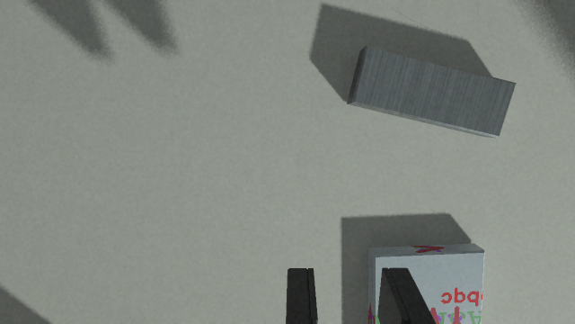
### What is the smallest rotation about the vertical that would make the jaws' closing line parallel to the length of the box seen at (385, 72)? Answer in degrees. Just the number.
14

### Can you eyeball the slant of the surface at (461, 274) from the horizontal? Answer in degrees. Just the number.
0

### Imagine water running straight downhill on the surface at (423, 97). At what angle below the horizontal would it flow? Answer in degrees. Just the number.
0

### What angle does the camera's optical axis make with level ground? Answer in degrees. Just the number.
82

